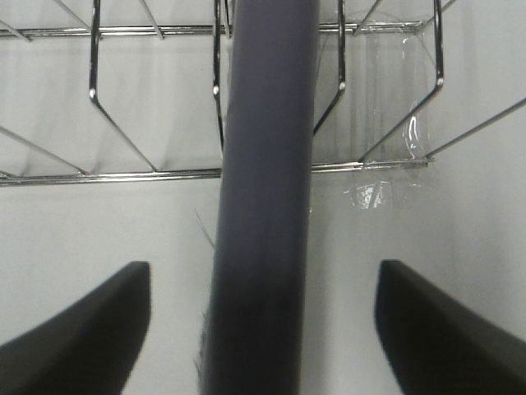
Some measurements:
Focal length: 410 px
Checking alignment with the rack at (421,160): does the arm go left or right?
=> right
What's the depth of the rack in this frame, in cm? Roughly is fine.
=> The depth is 23 centimetres.
